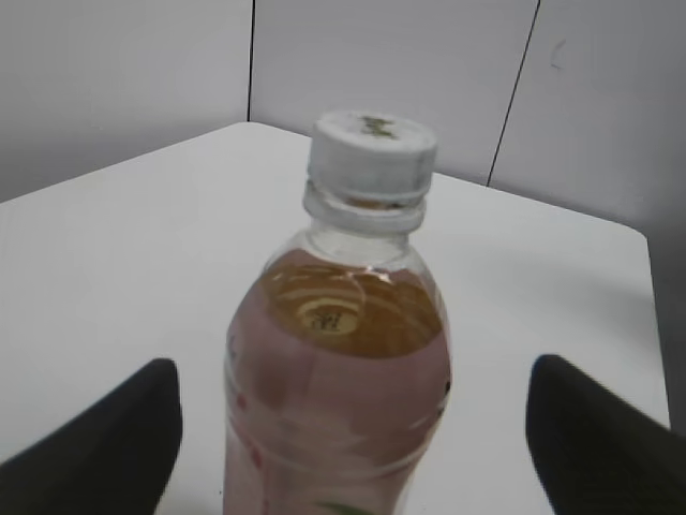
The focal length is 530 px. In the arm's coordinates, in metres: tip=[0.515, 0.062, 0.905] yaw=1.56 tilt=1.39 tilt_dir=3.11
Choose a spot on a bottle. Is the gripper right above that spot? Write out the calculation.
Bottle: pixel (338, 398)
Spot straight below the gripper: (354, 395)
Offset right in the image ≈ -0.004 m
Offset up in the image ≈ -0.008 m
Image right, in the arm's axes = (cos(yaw), sin(yaw)) = (cos(1.56), sin(1.56)) = (0.011, 1.000)
Image up, in the arm's axes = (-sin(yaw), cos(yaw)) = (-1.000, 0.011)
Move = offset right × image right + offset up × image up = -0.004 × (0.011, 1.000) + (-0.008) × (-1.000, 0.011) = (0.008, -0.004) m
New position = tip + move = (0.515, 0.062) + (0.008, -0.004) = (0.523, 0.058) m
Length of the move = √(0.008² + (-0.004)²) = 0.009 m
Lined up (within 0.02 m)? 0.009 < 0.02, so yes
